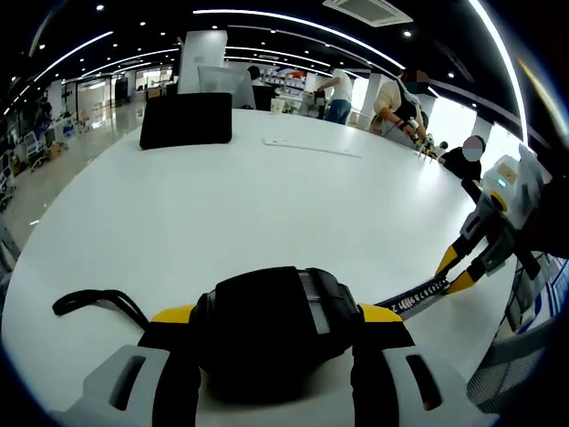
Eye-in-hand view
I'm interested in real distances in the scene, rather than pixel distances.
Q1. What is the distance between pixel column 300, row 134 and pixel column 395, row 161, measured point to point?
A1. 39.2 centimetres

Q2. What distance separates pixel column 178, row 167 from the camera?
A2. 30.8 centimetres

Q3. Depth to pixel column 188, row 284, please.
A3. 14.9 centimetres

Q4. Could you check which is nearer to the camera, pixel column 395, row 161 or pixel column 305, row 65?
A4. pixel column 395, row 161

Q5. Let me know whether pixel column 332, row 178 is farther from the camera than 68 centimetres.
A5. no

